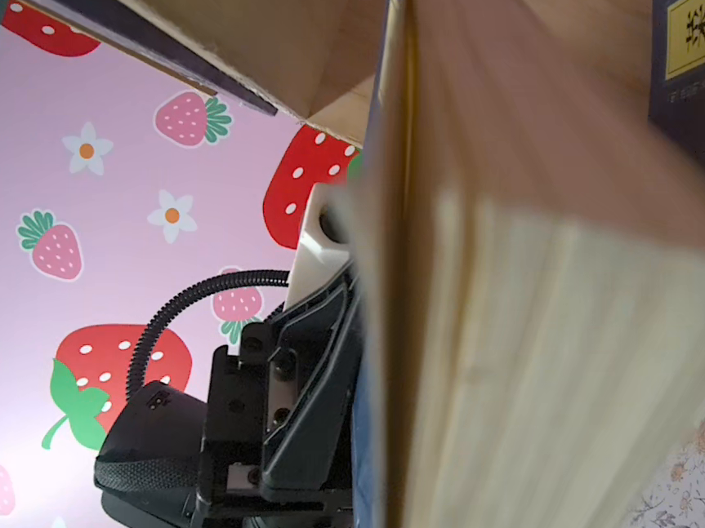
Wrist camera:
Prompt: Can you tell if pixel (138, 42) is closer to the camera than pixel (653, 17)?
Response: yes

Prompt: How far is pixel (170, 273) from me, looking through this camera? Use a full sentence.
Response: The camera is separated from pixel (170, 273) by 29.9 inches.

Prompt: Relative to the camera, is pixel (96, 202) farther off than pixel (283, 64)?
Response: yes

